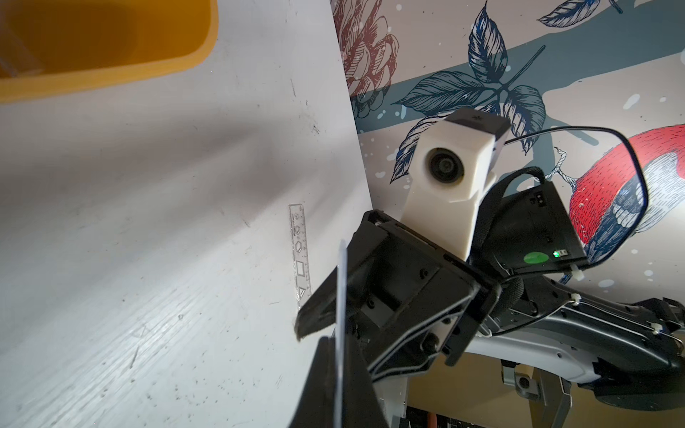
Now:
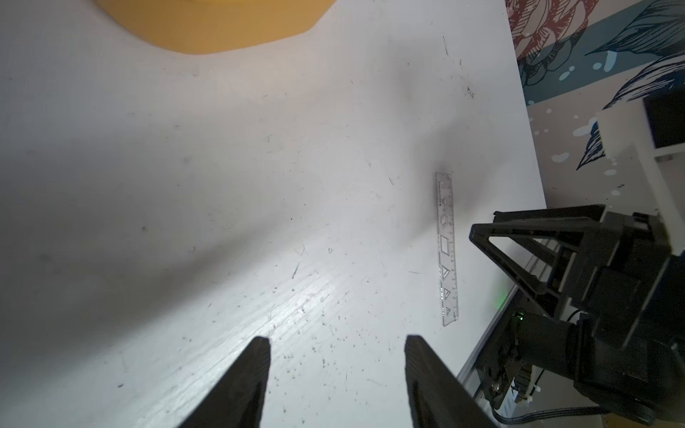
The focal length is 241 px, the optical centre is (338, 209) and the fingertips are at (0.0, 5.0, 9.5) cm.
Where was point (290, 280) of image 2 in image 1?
[127, 370]
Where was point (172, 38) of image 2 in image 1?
out of view
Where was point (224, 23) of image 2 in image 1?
out of view
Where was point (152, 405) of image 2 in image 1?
out of view
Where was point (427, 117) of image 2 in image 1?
[279, 155]
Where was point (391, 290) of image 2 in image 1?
[253, 329]
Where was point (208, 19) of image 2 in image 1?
out of view
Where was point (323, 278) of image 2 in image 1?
[173, 350]
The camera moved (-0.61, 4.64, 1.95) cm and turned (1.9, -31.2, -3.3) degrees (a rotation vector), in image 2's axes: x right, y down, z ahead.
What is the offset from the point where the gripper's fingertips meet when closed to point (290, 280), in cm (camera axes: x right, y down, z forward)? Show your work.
Same point in image 1: (127, 370)
Lens distortion: small
Corrected for the turn = (127, 370) rotated by (-1.9, 31.2, 3.3) degrees = (287, 334)
Shift in y = 334 − 280 = 54 px
Pixels from centre = 334 − 209 = 125 px
Depth = (focal length × move down − pixels from centre × move ahead) / shift = (241 × 4.64 − 125 × 1.95) / 54 = (1118.24 − 243.75) / 54 = 874.49 / 54 = 16.2 cm
Right of the camera ≈ -3.3 cm
Down from the camera ≈ 4.5 cm
Offset = (right, down, depth) − fingertips = (-3.3, 4.5, 16.2) − (0.0, 5.0, 9.5) = (-3.3, -0.5, 6.7) cm
Is that point where the fingertips would close? no
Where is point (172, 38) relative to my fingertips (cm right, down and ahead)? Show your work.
Same point in image 1: out of view, so can't triangulate
Depth by eye ≈ 12.4 cm
Right of the camera ≈ -8.6 cm
Down from the camera ≈ -8.3 cm
Offset = (right, down, depth) − fingertips = (-8.6, -8.3, 12.4) − (0.0, 5.0, 9.5) = (-8.6, -13.3, 2.9) cm
Is that point where the fingertips would close? no
